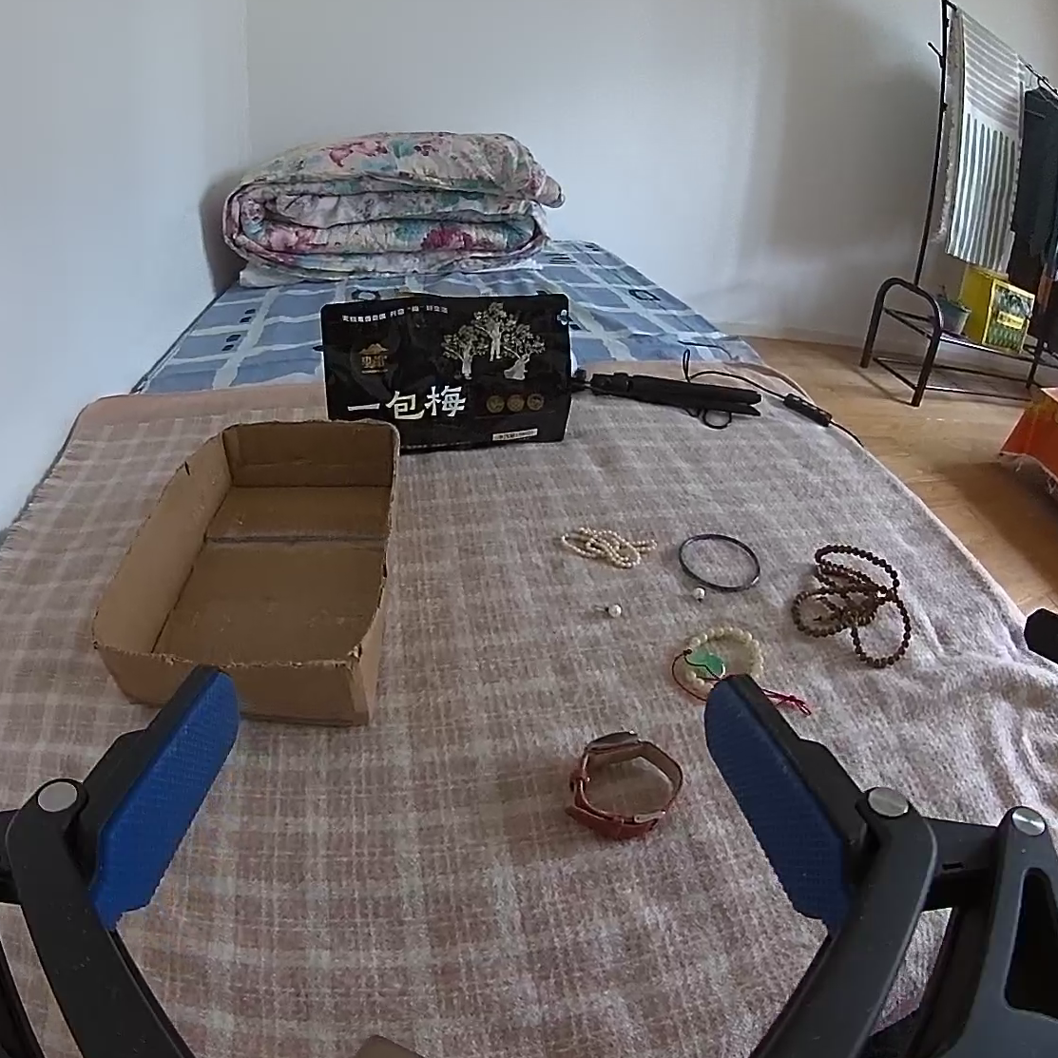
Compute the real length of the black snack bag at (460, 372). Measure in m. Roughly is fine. 0.23 meters
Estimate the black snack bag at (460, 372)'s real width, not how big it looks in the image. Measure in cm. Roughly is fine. 14 centimeters
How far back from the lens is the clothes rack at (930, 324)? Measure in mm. 1524 millimeters
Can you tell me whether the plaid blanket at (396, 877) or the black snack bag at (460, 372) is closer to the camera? The plaid blanket
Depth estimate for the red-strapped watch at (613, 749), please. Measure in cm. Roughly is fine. 29 centimeters
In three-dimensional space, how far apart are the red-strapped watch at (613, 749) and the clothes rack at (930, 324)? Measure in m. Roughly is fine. 2.15 meters
